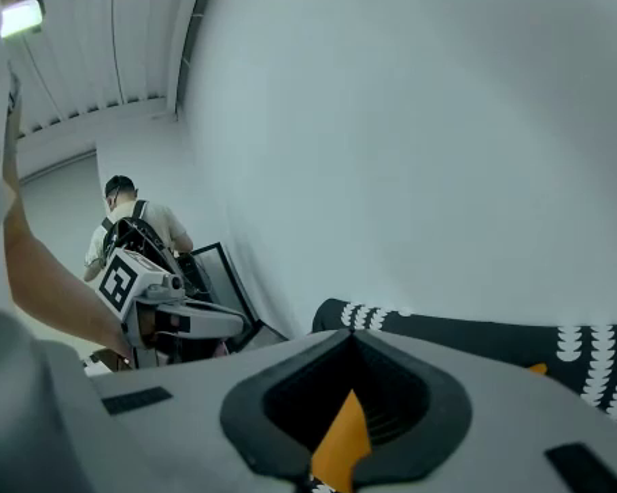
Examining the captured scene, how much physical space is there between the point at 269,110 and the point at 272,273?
0.866 meters

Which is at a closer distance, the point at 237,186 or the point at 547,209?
the point at 547,209

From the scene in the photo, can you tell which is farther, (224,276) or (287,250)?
(224,276)

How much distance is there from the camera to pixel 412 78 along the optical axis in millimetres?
282

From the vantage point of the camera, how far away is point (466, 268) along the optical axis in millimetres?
334

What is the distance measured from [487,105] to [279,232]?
0.883 metres

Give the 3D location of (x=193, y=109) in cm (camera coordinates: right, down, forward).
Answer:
(-109.0, -117.4, 156.0)

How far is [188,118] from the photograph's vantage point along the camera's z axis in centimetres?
178.5

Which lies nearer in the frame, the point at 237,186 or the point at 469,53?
the point at 469,53

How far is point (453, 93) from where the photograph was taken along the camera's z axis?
0.238m

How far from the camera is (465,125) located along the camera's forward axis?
9.69 inches

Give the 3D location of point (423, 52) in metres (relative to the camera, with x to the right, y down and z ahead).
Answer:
(0.194, -0.363, 0.242)

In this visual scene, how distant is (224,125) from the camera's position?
3.588 feet

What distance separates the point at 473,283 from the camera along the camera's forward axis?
0.330m

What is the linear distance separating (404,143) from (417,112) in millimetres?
69

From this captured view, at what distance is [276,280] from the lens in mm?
1231

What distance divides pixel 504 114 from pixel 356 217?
1.357 ft

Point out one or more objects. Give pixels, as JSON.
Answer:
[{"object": "pillow", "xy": [343, 436]}]
